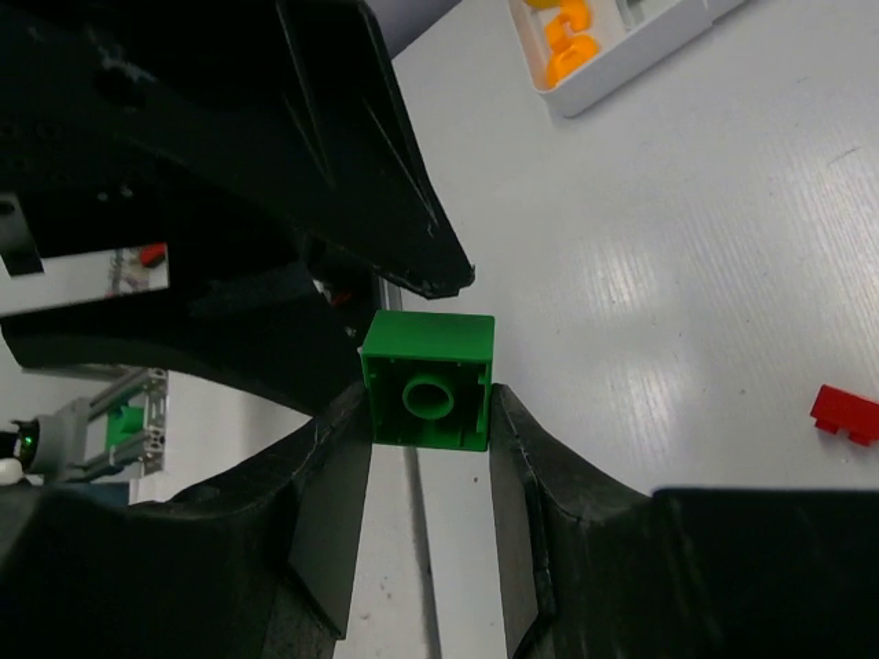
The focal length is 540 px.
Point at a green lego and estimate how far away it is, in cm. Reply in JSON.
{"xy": [426, 360], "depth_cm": 12.8}
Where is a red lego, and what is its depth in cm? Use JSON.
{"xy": [838, 411], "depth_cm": 28.4}
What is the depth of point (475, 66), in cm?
56.5
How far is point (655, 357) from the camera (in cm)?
38.2
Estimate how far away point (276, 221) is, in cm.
19.4
